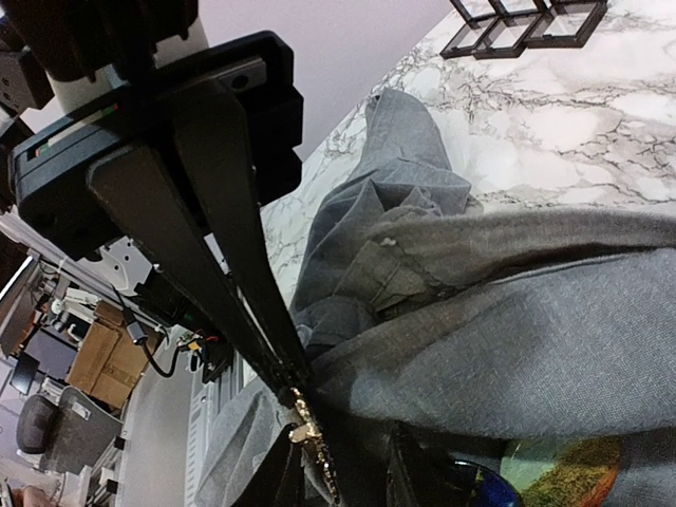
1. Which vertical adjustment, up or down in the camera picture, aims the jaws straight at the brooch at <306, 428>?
up
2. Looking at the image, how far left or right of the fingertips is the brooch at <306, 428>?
left: 0.9 cm
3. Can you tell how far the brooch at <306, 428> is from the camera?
8.0 cm
